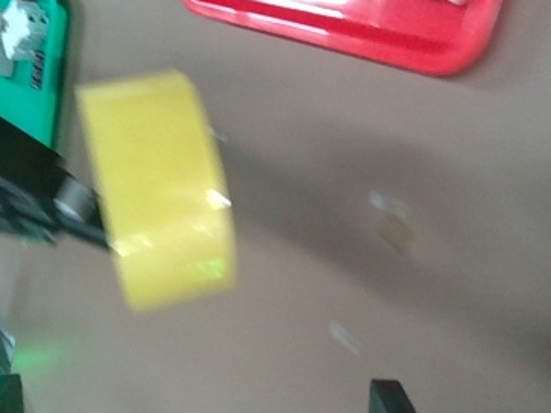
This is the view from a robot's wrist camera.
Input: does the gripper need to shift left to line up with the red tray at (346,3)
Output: no
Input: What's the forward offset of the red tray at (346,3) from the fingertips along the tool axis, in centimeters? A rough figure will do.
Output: 36
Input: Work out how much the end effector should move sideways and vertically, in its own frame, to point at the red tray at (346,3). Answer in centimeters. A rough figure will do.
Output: right 10; up 17
